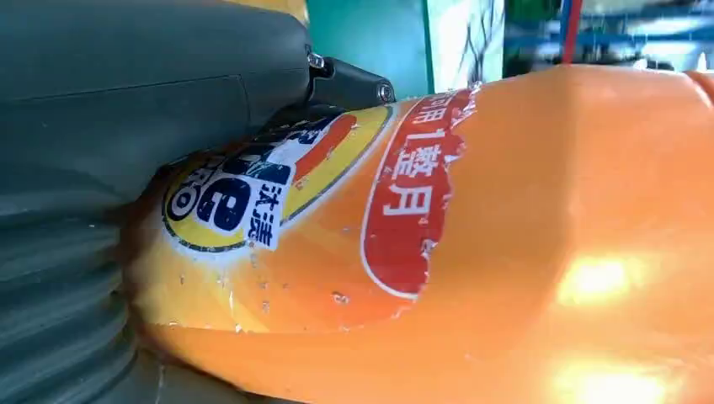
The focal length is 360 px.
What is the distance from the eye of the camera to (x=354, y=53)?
0.484 m

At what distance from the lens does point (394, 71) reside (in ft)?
1.884

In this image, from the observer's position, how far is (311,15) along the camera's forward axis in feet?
1.337

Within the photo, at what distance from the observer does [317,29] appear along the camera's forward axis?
420 mm

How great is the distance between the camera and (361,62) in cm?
50.2
